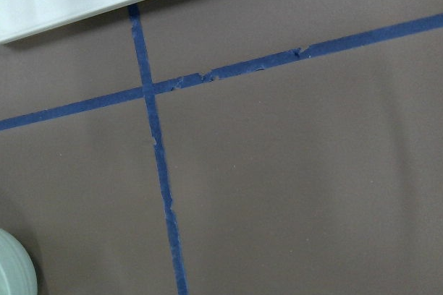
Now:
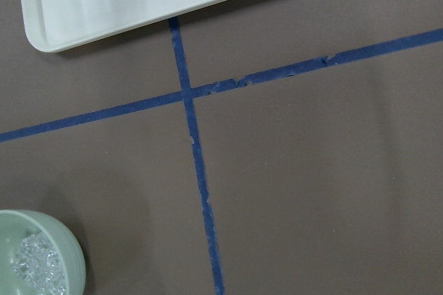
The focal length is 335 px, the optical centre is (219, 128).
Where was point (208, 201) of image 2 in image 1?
[171, 208]
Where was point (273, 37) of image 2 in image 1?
[242, 27]
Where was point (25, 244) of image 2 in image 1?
out of view
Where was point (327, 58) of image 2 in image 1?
[300, 50]
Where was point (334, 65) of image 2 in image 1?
[307, 58]
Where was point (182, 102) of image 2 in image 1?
[142, 99]
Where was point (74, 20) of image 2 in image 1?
[24, 8]
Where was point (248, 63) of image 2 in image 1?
[215, 55]
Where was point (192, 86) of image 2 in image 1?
[153, 81]
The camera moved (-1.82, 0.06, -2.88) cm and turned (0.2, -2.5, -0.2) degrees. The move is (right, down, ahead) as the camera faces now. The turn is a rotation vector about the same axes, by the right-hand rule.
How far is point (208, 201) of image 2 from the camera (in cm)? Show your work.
In image 1: (171, 208)
Lens distortion: small
With the camera's turn undone = (171, 208) rotated by (-0.2, 2.5, 0.2) degrees = (186, 209)
Parallax in x = 186 - 208 = -22 px
Pixels from centre = 186 - 219 = -33 px
Depth = (focal length × move right - pixels from centre × move ahead) / parallax = (335 × (-1.82) - (-33) × (-2.88)) / (-22) = (-609.7 - 95.04) / (-22) = -704.74 / (-22) = 32.0 cm
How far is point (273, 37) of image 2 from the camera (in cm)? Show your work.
In image 1: (242, 27)
Lens distortion: small
With the camera's turn undone = (242, 27) rotated by (-0.2, 2.5, 0.2) degrees = (257, 28)
Parallax in x = 257 - 273 = -16 px
Pixels from centre = 257 - 219 = 38 px
Depth = (focal length × move right - pixels from centre × move ahead) / parallax = (335 × (-1.82) - 38 × (-2.88)) / (-16) = (-609.7 - (-109.44)) / (-16) = -500.26 / (-16) = 31.3 cm
